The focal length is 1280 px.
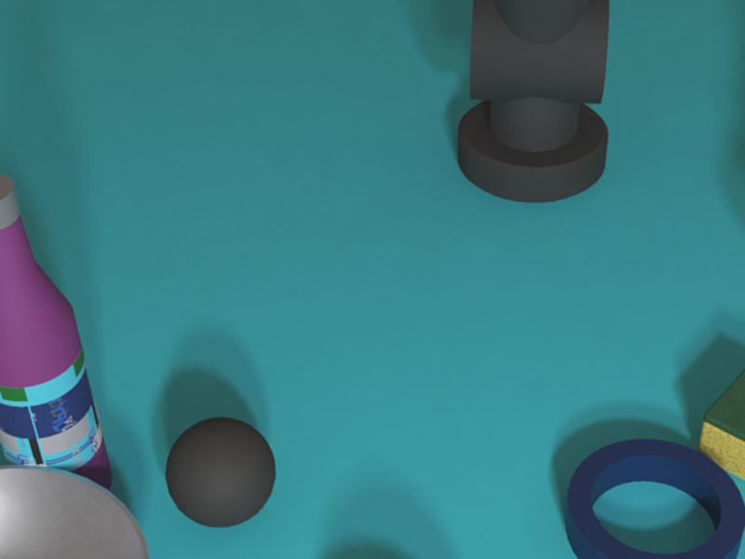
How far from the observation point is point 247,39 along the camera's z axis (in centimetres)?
125.7

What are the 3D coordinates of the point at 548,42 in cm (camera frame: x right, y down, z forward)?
(13.2, -17.8, 95.9)

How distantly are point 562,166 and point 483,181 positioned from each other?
2.57 inches

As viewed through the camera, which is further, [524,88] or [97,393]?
[524,88]

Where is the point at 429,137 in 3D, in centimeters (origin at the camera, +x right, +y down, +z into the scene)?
(5.0, -12.4, 111.3)

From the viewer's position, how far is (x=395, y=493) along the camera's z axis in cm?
80.2

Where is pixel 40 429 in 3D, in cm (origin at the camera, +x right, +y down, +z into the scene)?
(-19.3, 8.7, 74.2)

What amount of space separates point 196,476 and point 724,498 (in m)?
0.313

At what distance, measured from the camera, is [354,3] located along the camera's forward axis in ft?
4.295

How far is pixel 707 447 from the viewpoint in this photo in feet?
2.647

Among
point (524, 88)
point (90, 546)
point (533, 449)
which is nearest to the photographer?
point (90, 546)

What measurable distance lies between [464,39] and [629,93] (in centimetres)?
17.9

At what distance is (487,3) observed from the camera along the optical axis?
3.177 feet

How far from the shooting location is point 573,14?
0.944 metres

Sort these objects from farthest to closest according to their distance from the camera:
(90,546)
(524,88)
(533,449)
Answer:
(524,88) > (533,449) > (90,546)

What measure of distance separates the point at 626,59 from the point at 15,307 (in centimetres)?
70.6

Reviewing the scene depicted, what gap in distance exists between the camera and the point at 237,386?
88.1 cm

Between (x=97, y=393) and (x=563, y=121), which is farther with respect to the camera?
(x=563, y=121)

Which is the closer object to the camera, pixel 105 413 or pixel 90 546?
pixel 90 546

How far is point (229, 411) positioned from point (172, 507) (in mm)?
88

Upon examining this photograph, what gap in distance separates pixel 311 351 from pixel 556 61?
0.288 metres

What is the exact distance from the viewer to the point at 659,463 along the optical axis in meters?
0.791

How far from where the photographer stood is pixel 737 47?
1.217 m
